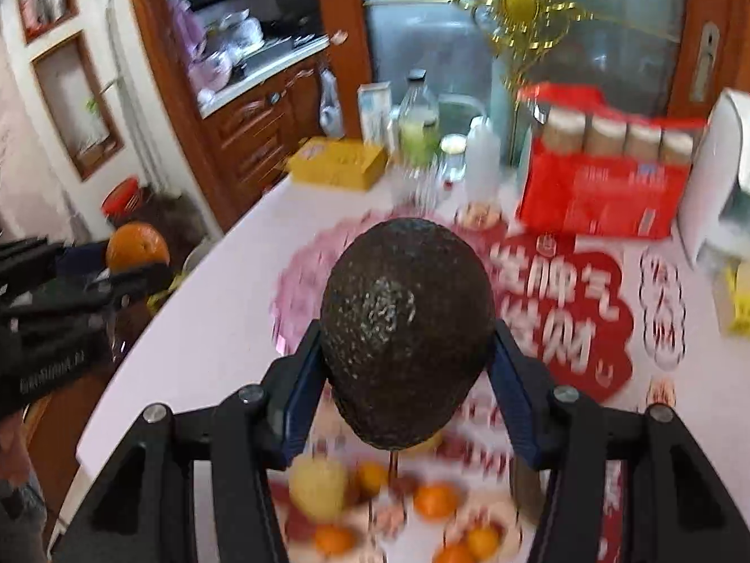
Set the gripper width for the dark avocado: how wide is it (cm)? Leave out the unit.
5.4
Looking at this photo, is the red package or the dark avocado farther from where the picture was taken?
red package
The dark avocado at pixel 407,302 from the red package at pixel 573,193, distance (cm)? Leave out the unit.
45.5
